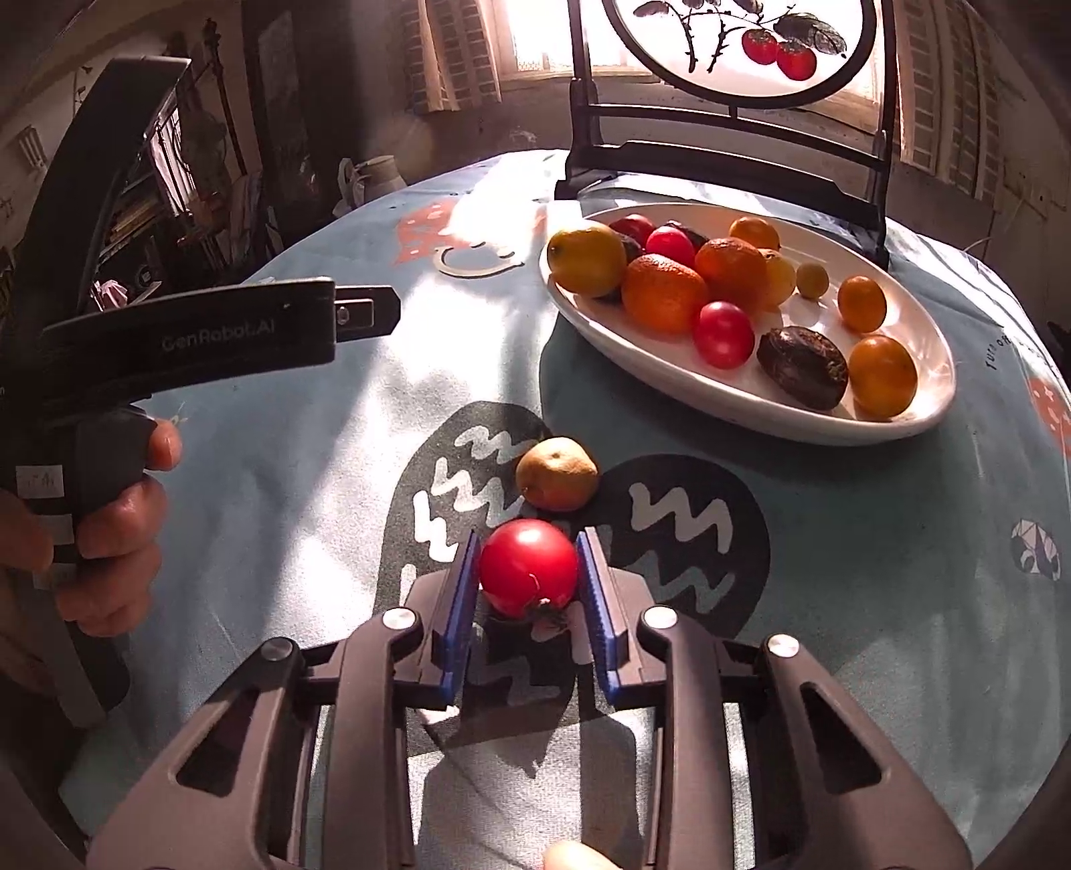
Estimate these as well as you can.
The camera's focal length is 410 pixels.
The real width of the small brownish-yellow fruit is roughly 0.027 metres.
In the comparison between the small brownish-yellow fruit and the red tomato, the closer to the camera is the red tomato.
The white oval dish is at a depth of 0.123 metres.
